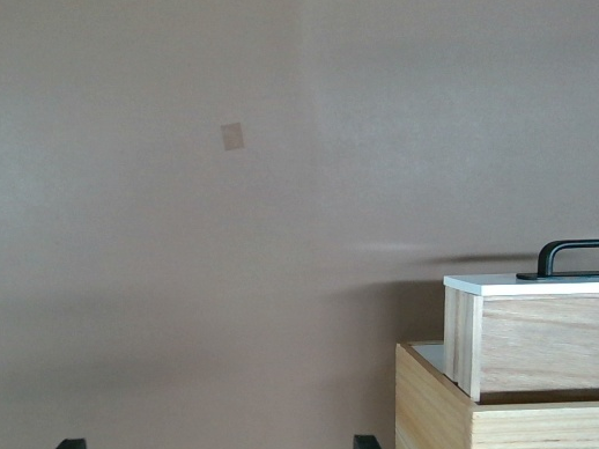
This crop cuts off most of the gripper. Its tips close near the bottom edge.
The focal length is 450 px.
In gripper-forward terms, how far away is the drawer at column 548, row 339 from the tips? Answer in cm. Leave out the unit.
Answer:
24.3
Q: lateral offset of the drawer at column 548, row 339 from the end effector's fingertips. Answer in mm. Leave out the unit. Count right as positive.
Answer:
283
